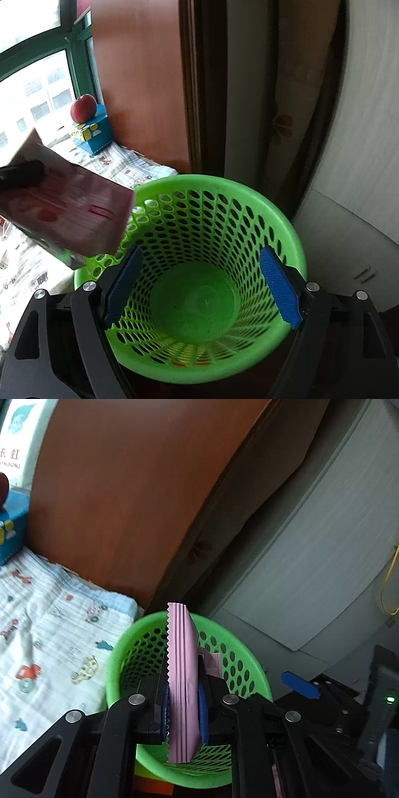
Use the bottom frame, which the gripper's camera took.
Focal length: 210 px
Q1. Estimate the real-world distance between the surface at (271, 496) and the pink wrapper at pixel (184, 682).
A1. ~64.5 centimetres

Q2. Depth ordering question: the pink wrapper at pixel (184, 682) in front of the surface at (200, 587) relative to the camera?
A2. yes

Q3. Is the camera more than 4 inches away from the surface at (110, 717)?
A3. no

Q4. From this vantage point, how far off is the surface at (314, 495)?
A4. ~40.4 centimetres

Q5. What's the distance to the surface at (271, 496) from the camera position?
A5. ~56.8 centimetres

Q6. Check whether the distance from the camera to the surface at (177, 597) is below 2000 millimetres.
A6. yes

